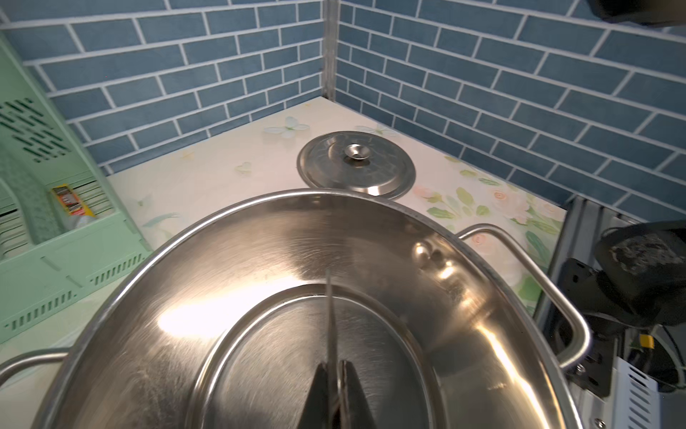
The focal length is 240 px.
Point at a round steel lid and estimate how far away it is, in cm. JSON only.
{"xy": [358, 161], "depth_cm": 51.3}
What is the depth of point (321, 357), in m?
0.189
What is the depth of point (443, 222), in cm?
43.8
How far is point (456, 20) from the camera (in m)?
0.494
